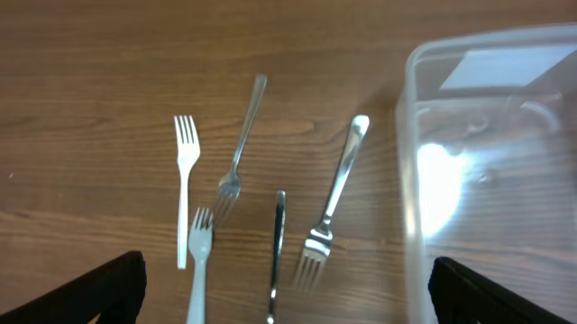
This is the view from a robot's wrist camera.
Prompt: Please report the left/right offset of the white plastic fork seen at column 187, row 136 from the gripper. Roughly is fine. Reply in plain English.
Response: Something like 5 in to the left.

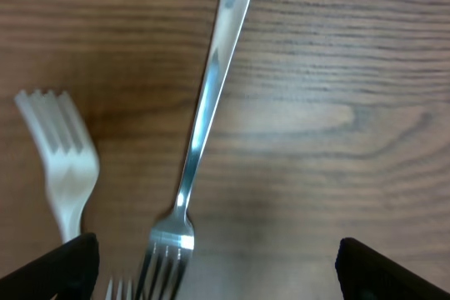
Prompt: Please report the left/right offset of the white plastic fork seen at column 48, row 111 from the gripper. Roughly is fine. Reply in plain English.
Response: Something like 3 in to the left.

